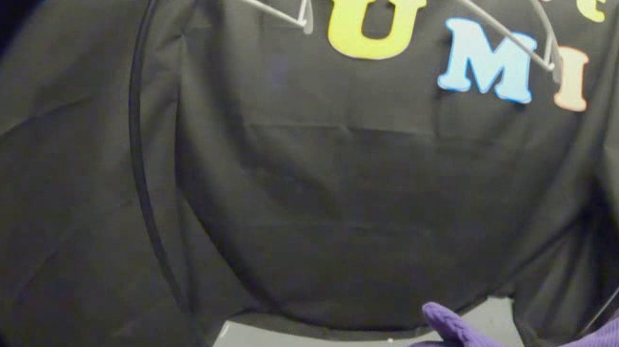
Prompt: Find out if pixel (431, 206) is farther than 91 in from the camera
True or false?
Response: false

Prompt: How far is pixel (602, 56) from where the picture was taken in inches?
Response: Pixel (602, 56) lies at roughly 24.5 in from the camera.

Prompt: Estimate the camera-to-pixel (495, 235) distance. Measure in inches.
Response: Seen from the camera, pixel (495, 235) lies at a depth of 38.1 in.

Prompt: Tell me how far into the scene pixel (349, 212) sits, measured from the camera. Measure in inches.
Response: Relative to the camera, pixel (349, 212) sits at a depth of 40.7 in.

